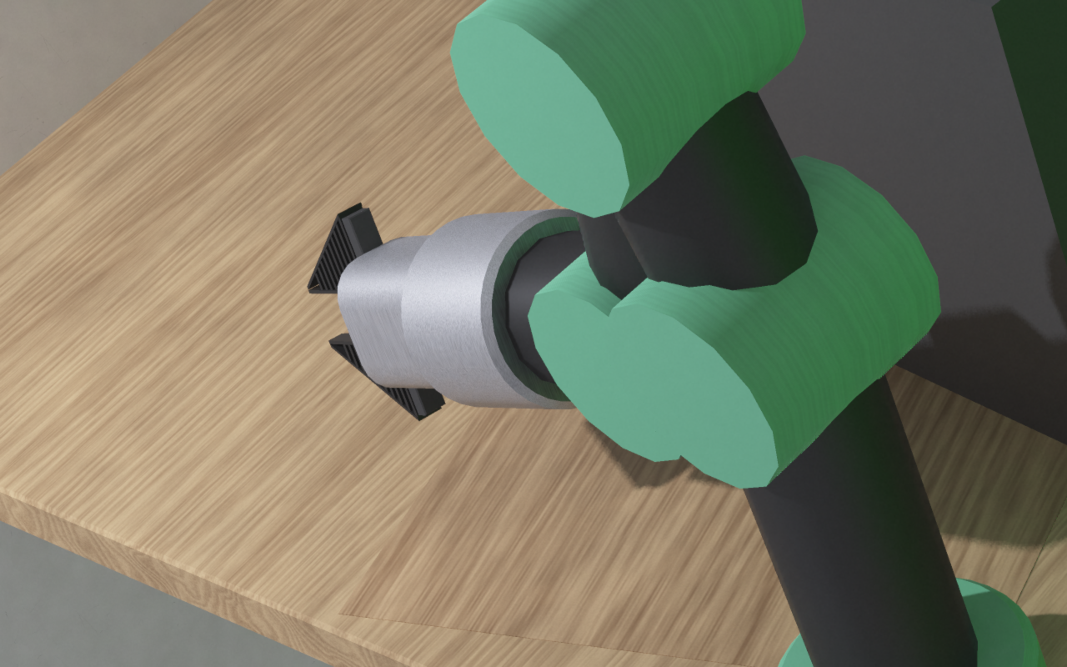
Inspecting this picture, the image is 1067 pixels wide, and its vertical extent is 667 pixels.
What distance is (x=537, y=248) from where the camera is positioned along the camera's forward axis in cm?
105.8

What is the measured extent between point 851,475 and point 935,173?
0.19 m

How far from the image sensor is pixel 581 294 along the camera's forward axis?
3.206 ft

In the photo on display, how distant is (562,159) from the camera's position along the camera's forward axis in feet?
2.91

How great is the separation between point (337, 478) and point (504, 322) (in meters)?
0.26

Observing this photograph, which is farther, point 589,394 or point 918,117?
point 918,117

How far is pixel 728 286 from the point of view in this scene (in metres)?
0.90

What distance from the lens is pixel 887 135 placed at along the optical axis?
1110mm

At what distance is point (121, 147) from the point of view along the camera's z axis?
62.95 inches

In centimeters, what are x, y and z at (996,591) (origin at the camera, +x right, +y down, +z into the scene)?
(16.8, 9.3, 105.0)

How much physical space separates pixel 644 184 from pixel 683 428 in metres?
0.10

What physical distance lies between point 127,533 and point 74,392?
13.0 centimetres

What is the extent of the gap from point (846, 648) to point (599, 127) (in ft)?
0.77

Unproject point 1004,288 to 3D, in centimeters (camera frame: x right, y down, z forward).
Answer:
(18.0, -1.7, 111.1)

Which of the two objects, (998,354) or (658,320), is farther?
(998,354)

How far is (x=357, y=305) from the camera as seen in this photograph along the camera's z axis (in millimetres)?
1141

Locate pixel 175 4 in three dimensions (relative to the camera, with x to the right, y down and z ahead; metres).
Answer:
(-0.208, -0.191, 1.682)

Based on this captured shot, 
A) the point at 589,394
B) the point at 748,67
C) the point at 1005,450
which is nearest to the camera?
the point at 748,67

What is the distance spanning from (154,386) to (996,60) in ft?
1.74

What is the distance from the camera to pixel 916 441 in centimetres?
118.1

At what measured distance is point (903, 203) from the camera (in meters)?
1.13

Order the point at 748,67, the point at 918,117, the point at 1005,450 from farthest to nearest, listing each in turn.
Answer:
the point at 1005,450 > the point at 918,117 > the point at 748,67
